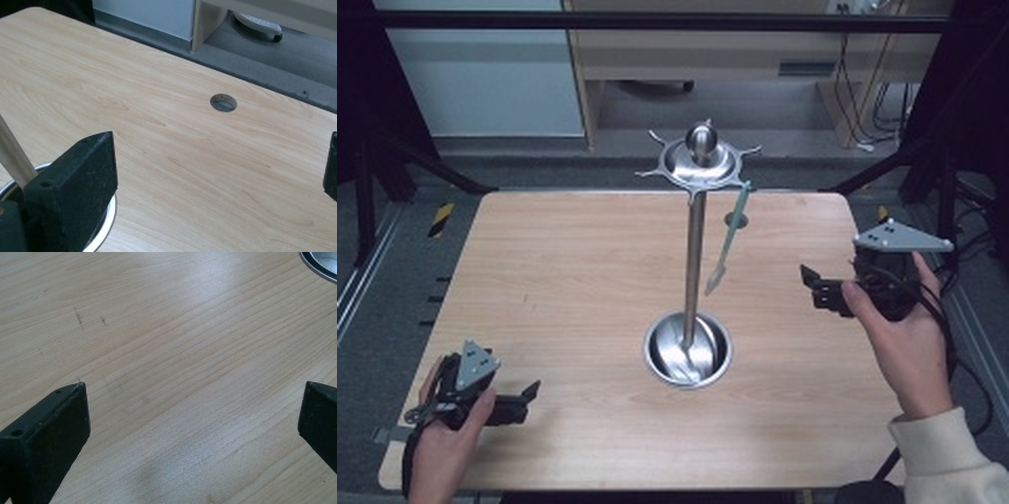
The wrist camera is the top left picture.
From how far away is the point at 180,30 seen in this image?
5.354ft

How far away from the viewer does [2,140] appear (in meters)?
0.219

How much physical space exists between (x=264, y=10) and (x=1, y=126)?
4.657 feet

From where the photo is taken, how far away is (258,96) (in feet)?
1.567

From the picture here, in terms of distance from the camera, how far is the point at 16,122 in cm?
42.2

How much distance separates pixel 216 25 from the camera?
74.35 inches

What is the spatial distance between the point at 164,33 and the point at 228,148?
4.828ft

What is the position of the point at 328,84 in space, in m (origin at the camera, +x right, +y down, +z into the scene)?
(1.004, -0.262, 1.515)

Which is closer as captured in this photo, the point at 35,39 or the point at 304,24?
the point at 35,39

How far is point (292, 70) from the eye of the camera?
1.604 meters

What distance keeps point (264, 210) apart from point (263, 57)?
1.578m

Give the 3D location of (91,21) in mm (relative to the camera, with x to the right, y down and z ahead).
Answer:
(-514, -712, 1828)

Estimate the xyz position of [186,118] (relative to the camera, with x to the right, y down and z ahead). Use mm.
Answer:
(32, -12, 433)

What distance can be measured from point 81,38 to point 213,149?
0.404m

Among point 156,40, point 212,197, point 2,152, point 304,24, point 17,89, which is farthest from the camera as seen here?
point 156,40

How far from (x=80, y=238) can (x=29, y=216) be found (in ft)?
0.050

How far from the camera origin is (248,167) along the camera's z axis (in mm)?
368

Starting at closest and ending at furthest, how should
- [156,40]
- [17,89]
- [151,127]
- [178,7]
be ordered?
1. [151,127]
2. [17,89]
3. [178,7]
4. [156,40]

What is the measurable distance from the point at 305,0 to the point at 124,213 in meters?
1.339

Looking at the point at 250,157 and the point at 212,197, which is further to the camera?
the point at 250,157

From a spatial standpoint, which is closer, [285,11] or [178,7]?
[285,11]

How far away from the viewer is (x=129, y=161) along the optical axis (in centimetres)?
37.5

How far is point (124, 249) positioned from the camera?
29.5 cm
